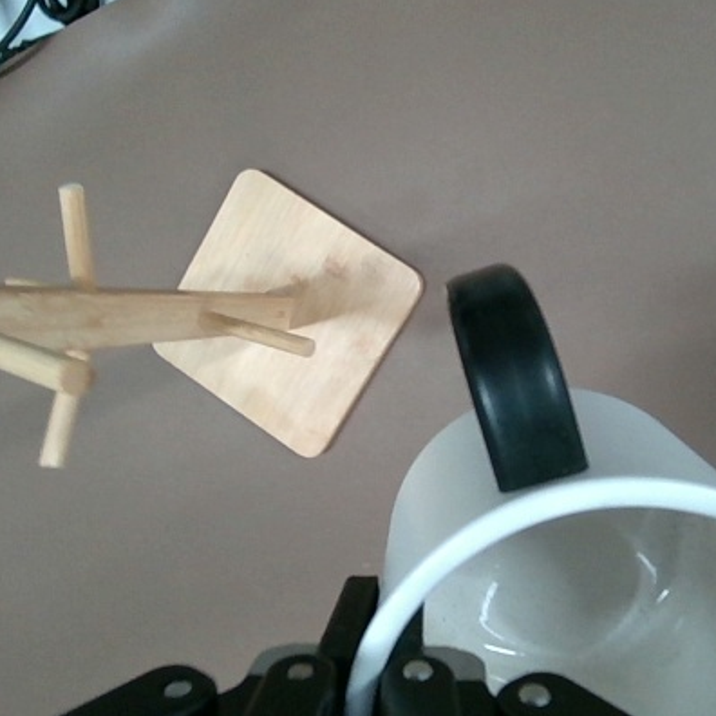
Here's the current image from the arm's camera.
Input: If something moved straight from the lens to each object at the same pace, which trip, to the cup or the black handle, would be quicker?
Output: the black handle
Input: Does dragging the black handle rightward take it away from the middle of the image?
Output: yes
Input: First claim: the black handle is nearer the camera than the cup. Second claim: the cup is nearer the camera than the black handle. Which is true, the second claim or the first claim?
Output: the first claim
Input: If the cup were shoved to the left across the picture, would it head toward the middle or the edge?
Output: the middle
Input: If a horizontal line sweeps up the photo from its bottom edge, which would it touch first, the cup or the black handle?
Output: the cup
